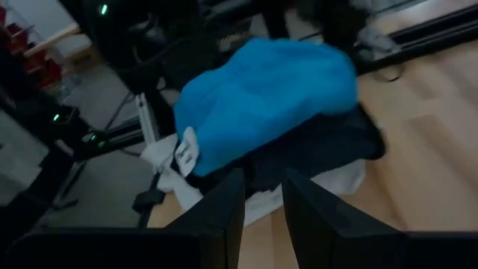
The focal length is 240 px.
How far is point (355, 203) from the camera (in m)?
0.28
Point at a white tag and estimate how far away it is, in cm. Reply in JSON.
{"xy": [187, 153], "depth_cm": 22.8}
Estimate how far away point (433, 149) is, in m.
0.28
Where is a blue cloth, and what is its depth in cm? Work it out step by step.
Pixel: (284, 81)
Opposite edges: (177, 130), (345, 54)
Size in pixels = sqrt((345 - 177)^2 + (130 - 54)^2) = 184 px
True size: about 18.0 cm
Distance = focal length * true size / size in pixels = 240 * 18.0 / 184 = 23.5 cm
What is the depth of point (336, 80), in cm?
21.8
